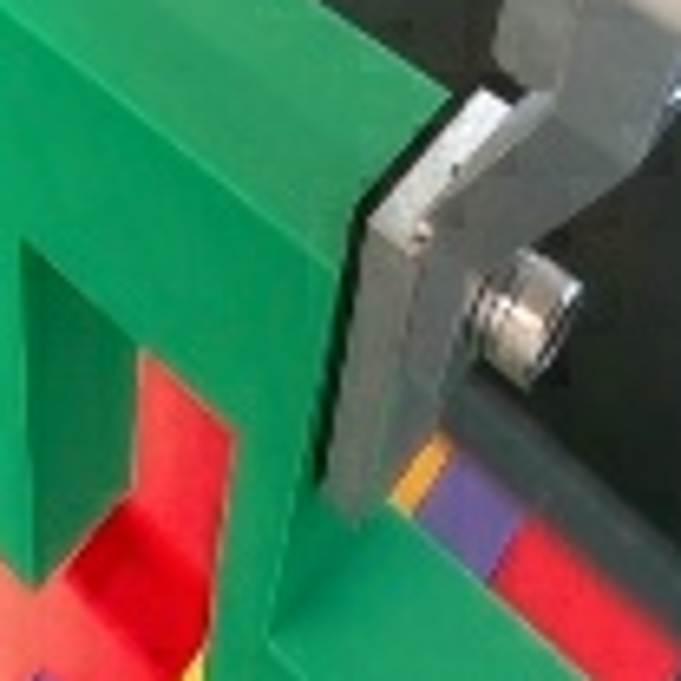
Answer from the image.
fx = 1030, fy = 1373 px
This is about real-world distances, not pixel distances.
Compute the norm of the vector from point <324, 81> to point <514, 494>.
374 millimeters
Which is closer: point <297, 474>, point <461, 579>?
Point <297, 474>
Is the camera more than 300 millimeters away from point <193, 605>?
Yes
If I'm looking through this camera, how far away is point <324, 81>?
129 millimeters
